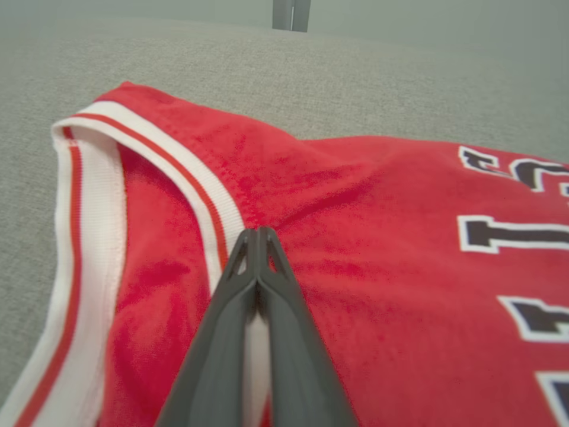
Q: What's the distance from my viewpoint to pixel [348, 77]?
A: roughly 21.8 cm
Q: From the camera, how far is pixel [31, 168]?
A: roughly 13.9 cm
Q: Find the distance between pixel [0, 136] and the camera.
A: roughly 15.2 cm
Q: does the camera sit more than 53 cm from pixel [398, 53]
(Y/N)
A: N
